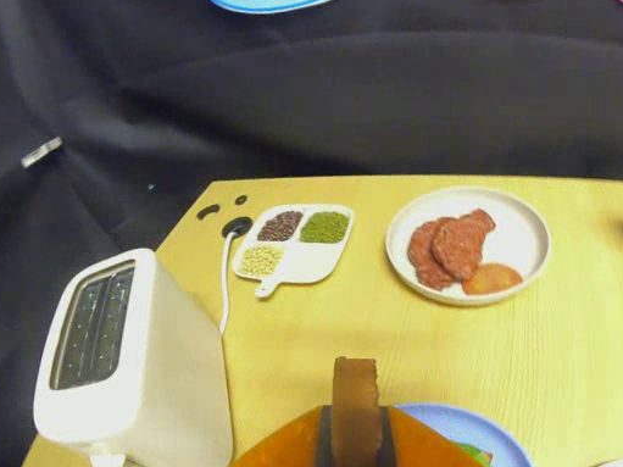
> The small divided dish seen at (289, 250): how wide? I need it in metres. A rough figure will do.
Best guess: 0.18 metres.
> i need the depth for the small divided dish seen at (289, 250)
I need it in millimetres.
Depth: 540 millimetres.
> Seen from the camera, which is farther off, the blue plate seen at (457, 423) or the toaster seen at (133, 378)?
Farther: the blue plate
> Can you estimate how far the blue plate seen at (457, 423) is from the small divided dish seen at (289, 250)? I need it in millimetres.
My estimate is 341 millimetres.
